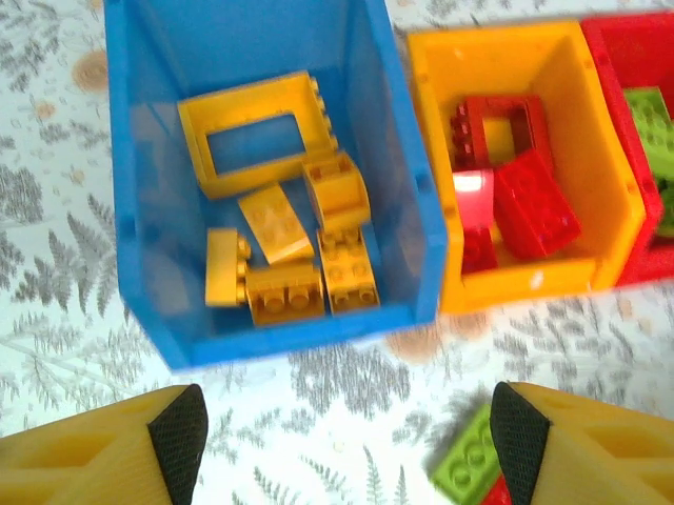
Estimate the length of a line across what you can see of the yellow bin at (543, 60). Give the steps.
Actual size ~ 18.0 cm
Edges: (512, 26), (546, 295)
Apparent size = sqrt((546 - 512)**2 + (295 - 26)**2) = 271 px
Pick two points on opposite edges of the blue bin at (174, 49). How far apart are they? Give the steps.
Actual size ~ 15.2 cm
Edges: (114, 186), (429, 170)
Apparent size = sqrt((429 - 114)**2 + (186 - 170)**2) = 315 px
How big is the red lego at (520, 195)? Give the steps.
Actual size ~ 6.5 cm
Edges: (503, 165), (553, 252)
Apparent size = sqrt((553 - 503)**2 + (252 - 165)**2) = 100 px
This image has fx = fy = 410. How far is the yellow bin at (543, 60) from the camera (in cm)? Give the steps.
Depth = focal length * actual size / apparent size = 410 * 18.0 / 271 = 27.2 cm
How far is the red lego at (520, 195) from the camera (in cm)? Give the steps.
Depth = focal length * actual size / apparent size = 410 * 6.5 / 100 = 26.6 cm
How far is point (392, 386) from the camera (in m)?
0.28
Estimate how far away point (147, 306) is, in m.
0.19
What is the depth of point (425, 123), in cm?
24.8
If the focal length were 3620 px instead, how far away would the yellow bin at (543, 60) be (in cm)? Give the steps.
Depth = focal length * actual size / apparent size = 3620 * 18.0 / 271 = 240.4 cm
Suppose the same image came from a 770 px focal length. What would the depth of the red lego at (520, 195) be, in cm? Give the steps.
Depth = focal length * actual size / apparent size = 770 * 6.5 / 100 = 50.0 cm
